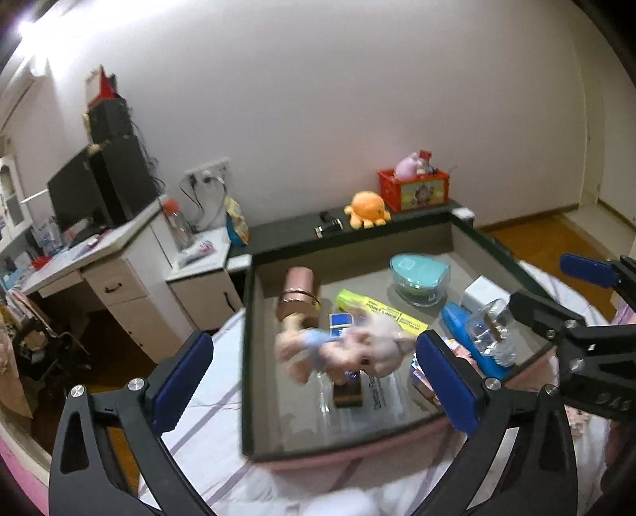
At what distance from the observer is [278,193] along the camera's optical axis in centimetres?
121.3

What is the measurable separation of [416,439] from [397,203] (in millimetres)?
1085

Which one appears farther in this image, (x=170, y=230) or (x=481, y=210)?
(x=481, y=210)

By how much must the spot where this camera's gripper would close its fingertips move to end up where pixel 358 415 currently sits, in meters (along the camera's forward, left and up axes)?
(0.009, -0.032, -0.069)

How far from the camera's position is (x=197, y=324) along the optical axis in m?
1.119

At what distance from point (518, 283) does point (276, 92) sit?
116.1 cm

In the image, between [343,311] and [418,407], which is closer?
[418,407]

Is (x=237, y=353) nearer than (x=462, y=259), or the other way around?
(x=237, y=353)

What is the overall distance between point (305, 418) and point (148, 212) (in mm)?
1076

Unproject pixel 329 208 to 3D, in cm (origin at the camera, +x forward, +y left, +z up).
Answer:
(129.1, -9.4, 28.3)

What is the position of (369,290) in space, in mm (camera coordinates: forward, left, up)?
(283, -68, -34)

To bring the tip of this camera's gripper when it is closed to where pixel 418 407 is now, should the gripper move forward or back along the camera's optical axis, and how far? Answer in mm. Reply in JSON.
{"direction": "forward", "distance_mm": 25}

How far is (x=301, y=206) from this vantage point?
4.150 ft

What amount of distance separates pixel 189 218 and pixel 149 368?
887mm

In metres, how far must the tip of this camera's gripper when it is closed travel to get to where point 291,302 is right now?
0.102

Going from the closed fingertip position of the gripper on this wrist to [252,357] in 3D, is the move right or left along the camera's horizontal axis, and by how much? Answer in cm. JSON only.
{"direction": "left", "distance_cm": 5.0}

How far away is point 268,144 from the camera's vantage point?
1067mm

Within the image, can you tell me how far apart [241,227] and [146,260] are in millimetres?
472

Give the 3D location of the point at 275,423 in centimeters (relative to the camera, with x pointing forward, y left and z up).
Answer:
(16.9, 3.1, -13.4)

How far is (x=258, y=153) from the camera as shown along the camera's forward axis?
1.087 metres

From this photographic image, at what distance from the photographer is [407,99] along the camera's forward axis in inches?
39.45

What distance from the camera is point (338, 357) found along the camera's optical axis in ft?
0.376

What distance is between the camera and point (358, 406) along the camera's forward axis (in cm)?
14.1

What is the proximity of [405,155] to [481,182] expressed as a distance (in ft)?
2.130

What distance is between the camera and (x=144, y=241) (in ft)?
2.768

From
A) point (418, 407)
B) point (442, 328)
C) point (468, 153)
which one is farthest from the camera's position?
point (468, 153)

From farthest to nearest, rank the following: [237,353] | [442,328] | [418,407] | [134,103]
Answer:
1. [134,103]
2. [237,353]
3. [442,328]
4. [418,407]
